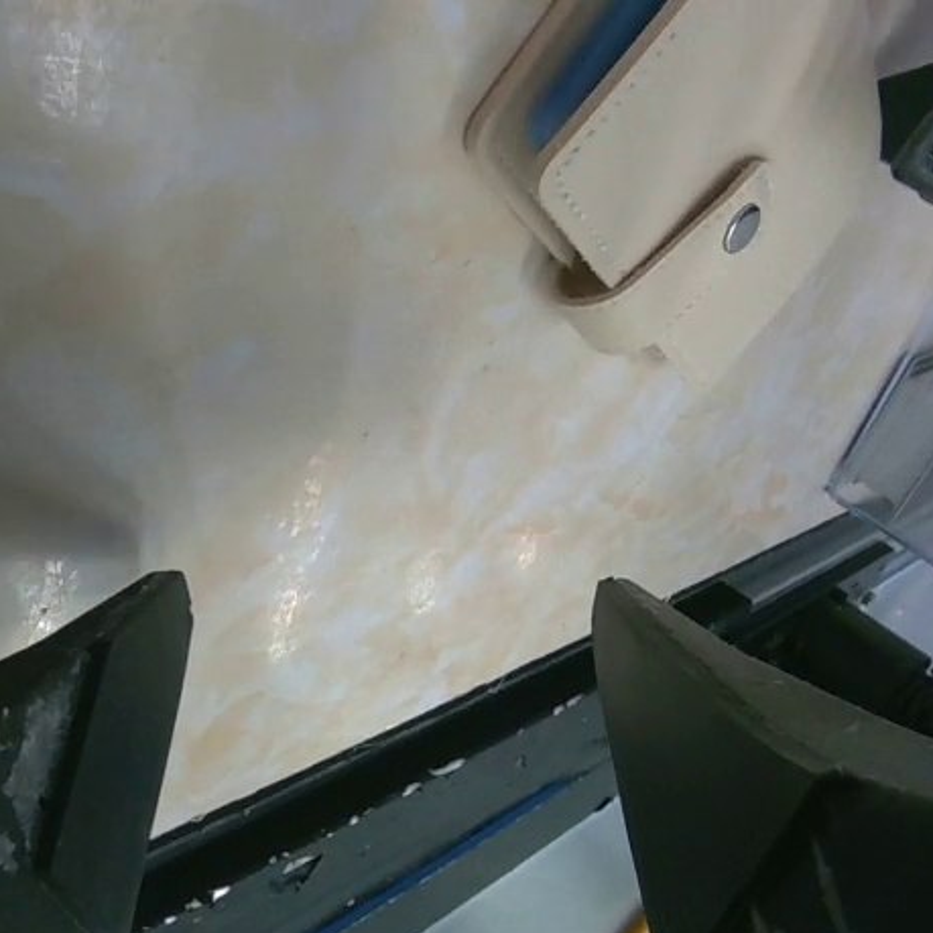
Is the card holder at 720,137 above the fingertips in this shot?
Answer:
Yes.
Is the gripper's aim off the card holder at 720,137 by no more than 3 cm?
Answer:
no
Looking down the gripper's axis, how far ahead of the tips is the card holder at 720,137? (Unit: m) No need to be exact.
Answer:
0.07 m from the fingertips.
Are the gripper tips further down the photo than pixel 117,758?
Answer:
No.
